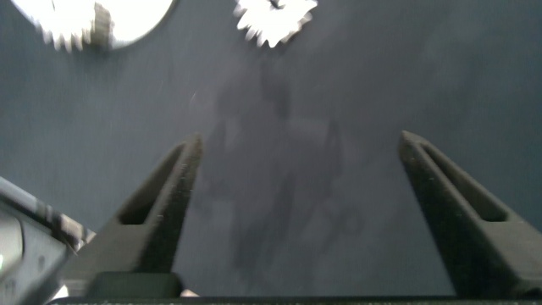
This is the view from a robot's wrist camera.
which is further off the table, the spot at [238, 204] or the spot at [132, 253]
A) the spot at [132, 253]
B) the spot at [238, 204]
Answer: A
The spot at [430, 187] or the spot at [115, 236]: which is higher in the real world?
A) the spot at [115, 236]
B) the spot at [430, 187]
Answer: A
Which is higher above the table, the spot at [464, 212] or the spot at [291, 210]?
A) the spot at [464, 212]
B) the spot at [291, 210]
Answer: A
